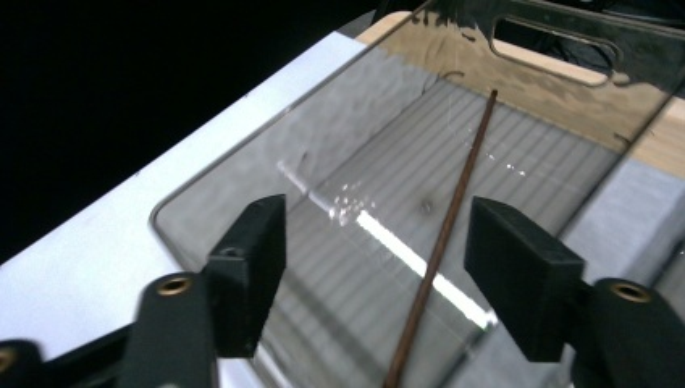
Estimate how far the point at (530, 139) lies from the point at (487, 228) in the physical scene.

191 millimeters.

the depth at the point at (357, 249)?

229 millimeters.

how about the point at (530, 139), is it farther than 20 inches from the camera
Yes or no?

No.

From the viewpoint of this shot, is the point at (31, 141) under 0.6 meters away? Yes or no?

Yes.

